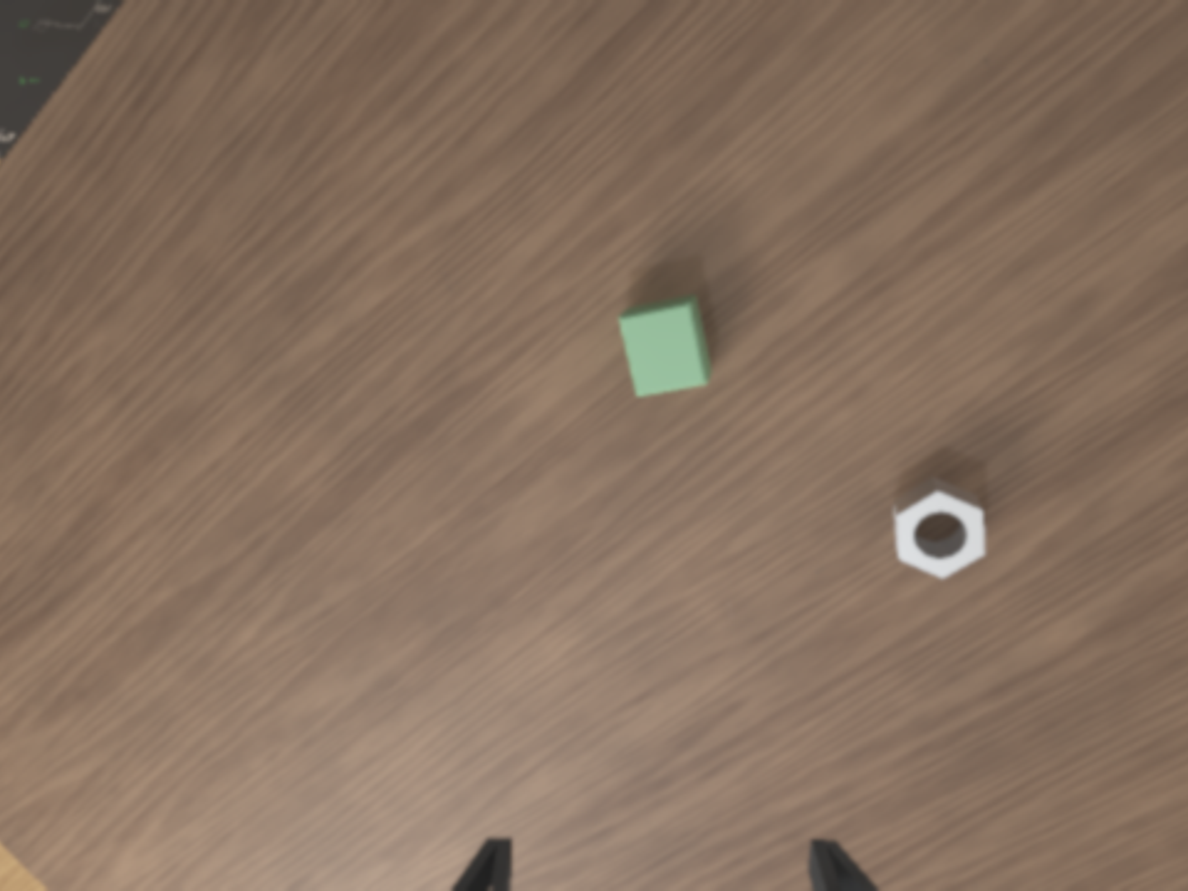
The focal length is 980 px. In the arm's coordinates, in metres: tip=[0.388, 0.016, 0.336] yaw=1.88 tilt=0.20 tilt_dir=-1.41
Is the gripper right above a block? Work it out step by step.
Block: at (667, 345)
Spot straight below the gripper: (756, 372)
Error right in the image ≈ -0.035 m
Error up in the image ≈ 0.013 m
Image right, in the arm's axes = (cos(yaw), sin(yaw)) = (cos(1.88), sin(1.88)) = (-0.304, 0.953)
Image up, in the arm's axes = (-sin(yaw), cos(yaw)) = (-0.953, -0.304)
Move = error right × image right + error up × image up = -0.035 × (-0.304, 0.953) + 0.013 × (-0.953, -0.304) = (-0.002, -0.037) m
New position = tip + move = (0.388, 0.016) + (-0.002, -0.037) = (0.386, -0.021) m
Distance to move = √((-0.002)² + (-0.037)²) = 0.037 m
Lined up (within 0.02 m)? 0.037 ≥ 0.02, so no
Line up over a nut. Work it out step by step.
Nut: at (944, 550)
Spot straight below the gripper: (756, 372)
Error right in the image ≈ 0.080 m
Error up in the image ≈ -0.066 m
Image right, in the arm's axes = (cos(yaw), sin(yaw)) = (cos(1.88), sin(1.88)) = (-0.304, 0.953)
Image up, in the arm's axes = (-sin(yaw), cos(yaw)) = (-0.953, -0.304)
Move = error right × image right + error up × image up = 0.080 × (-0.304, 0.953) + (-0.066) × (-0.953, -0.304) = (0.039, 0.096) m
New position = tip + move = (0.388, 0.016) + (0.039, 0.096) = (0.427, 0.112) m
Distance to move = √(0.039² + 0.096²) = 0.104 m
Lined up before moving (within 0.02 m)? 0.104 ≥ 0.02, so no
